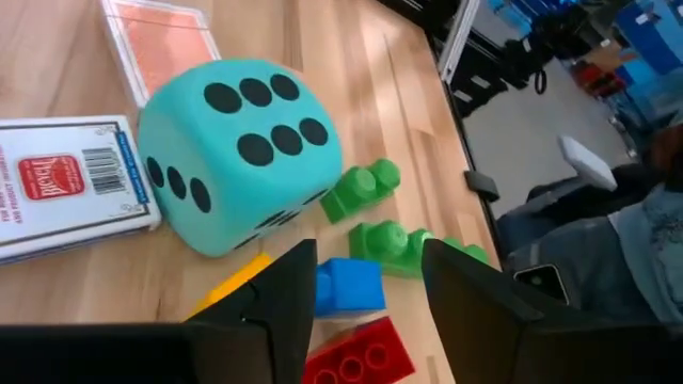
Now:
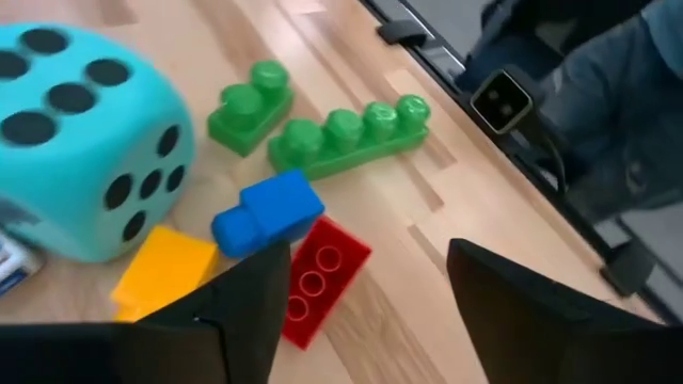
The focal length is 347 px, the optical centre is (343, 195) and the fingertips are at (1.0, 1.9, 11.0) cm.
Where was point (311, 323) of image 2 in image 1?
out of view
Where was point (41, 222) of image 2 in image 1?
[207, 211]
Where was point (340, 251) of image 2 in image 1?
[389, 356]
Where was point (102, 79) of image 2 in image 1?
[309, 136]
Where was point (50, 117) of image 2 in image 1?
[273, 149]
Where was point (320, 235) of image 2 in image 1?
[379, 333]
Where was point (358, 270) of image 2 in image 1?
[397, 381]
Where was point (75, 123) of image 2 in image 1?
[283, 161]
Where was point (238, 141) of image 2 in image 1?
[339, 211]
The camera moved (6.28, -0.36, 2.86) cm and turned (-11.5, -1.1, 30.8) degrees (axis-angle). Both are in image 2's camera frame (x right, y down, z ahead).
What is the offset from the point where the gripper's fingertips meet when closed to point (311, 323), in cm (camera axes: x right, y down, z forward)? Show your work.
Same point in image 1: out of view, so can't triangulate
Depth by eye ≈ 17.7 cm
Right of the camera = (x - centre x) * depth / focal length = (311 - 343) * 17.7 / 347 = -1.6 cm
Down from the camera = (y - centre y) * depth / focal length = (323 - 195) * 17.7 / 347 = 6.5 cm
From the fingertips = (right, down, depth) - fingertips = (-1.6, 6.5, 17.7) - (1.0, 1.9, 11.0) = (-2.6, 4.6, 6.7) cm
Between the fingers? no
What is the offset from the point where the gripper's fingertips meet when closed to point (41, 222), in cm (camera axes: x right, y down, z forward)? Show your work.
Same point in image 1: (207, 211)
Lens distortion: small
Without the rotation = (207, 211) rotated by (11.5, 1.1, -30.8) degrees = (224, 209)
Parallax in x = 224 - 41 = 183 px
Pixels from centre = 224 - 343 = -119 px
Depth = (focal length * move right - pixels from centre * move ahead) / parallax = (347 * 6.28 - (-119) * 2.86) / 183 = (2179.16 - (-340.34)) / 183 = 2519.5 / 183 = 13.8 cm
Right of the camera ≈ -12.2 cm
Down from the camera ≈ 1.1 cm
From the fingertips = (right, down, depth) - fingertips = (-12.2, 1.1, 13.8) - (1.0, 1.9, 11.0) = (-13.2, -0.8, 2.8) cm
Between the fingers? no
